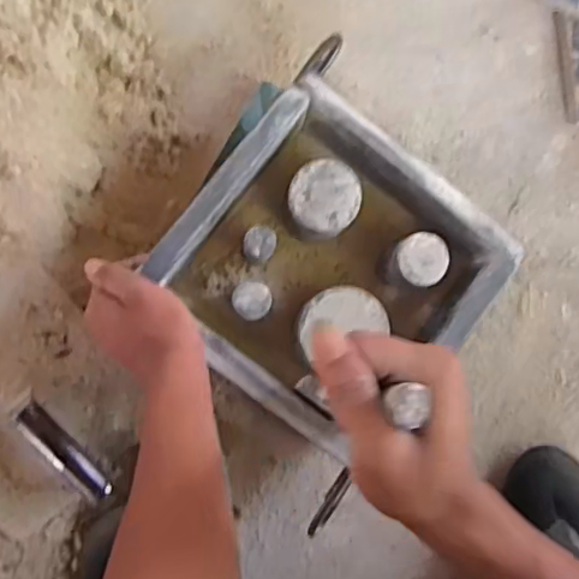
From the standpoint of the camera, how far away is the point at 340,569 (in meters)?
0.649

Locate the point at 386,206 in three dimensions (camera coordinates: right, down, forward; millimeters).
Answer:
(91, -77, 617)

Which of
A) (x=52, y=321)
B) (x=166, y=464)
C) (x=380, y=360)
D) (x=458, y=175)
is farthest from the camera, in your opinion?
(x=458, y=175)

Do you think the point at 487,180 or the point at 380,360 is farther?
the point at 487,180

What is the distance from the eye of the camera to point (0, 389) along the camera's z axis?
0.583 m

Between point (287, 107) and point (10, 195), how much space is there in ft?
0.759

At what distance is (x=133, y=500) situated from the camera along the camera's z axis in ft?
1.312

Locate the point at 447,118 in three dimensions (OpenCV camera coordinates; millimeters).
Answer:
(166, -177, 690)

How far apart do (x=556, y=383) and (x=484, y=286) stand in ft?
0.666

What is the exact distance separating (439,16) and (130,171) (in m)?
0.352

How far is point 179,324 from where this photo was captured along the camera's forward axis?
50.5cm

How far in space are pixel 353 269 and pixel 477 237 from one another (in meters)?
0.124

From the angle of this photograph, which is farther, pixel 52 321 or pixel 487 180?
pixel 487 180

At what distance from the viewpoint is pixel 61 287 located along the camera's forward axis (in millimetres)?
595

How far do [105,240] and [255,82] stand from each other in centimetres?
21.2

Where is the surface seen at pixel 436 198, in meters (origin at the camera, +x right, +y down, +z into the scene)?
(0.125, -0.076, 0.559)

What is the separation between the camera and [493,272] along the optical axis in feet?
1.820

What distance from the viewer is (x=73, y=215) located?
607 millimetres

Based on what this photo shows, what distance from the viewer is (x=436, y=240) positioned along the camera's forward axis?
561 millimetres

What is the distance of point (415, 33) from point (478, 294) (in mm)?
301

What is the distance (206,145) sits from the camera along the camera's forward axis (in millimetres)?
662

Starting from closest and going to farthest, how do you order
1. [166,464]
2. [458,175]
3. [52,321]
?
1. [166,464]
2. [52,321]
3. [458,175]
